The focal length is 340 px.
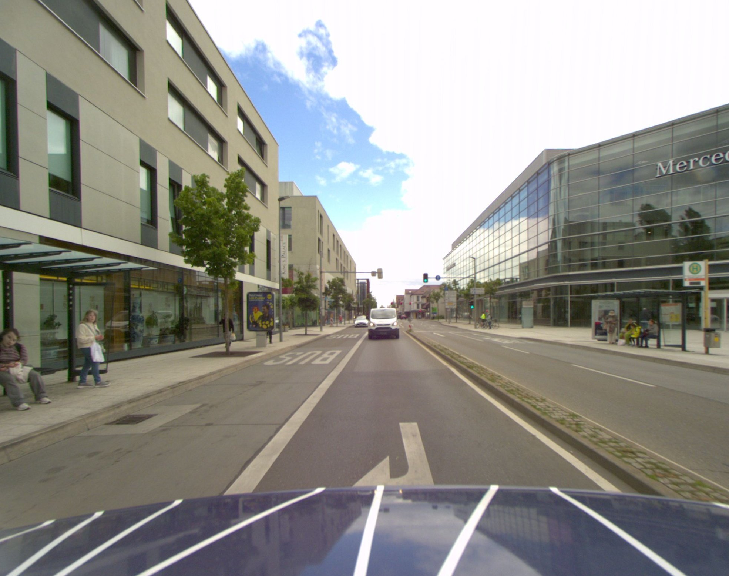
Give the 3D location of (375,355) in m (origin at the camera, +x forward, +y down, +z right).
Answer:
(13.20, 2.71, 0.47)

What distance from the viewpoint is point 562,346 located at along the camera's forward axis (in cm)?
1375

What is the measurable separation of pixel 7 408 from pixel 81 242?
612cm

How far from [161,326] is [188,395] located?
25.3ft

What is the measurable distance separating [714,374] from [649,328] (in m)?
7.14

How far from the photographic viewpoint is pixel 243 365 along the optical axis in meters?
10.7

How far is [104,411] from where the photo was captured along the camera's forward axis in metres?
5.73

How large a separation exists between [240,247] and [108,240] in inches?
148

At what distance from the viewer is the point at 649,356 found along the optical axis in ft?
35.5

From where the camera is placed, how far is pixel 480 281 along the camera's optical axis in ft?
132

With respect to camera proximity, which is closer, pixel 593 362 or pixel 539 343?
pixel 593 362

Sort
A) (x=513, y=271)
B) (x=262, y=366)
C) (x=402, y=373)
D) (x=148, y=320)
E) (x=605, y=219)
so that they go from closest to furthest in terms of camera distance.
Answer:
1. (x=402, y=373)
2. (x=262, y=366)
3. (x=148, y=320)
4. (x=513, y=271)
5. (x=605, y=219)

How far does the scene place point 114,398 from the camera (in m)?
6.54

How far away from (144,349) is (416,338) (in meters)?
12.3

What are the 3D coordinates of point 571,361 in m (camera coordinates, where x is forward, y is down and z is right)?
(10.05, 2.29, 6.49)

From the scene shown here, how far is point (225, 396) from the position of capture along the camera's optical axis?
720 cm

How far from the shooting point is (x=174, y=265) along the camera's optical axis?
46.2 feet

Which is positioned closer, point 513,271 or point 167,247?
point 167,247

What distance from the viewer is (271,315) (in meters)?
15.7

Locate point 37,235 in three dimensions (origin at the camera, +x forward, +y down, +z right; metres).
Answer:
(8.78, -1.24, -7.94)

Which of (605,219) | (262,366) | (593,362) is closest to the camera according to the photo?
(593,362)

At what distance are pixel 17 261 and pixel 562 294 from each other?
35.6m

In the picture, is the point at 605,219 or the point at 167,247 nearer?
the point at 167,247
